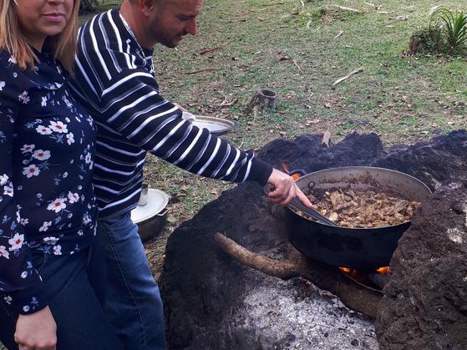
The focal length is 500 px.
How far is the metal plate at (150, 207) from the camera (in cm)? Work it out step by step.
Opposite edges: (155, 188), (137, 224)
Physical size ≈ 30.5 cm
Apparent size = √((155 - 137)² + (224 - 188)²) = 40 px
Distance from the camera = focal length × physical size / apparent size = 500 × 30.5 / 40 = 381.2 cm
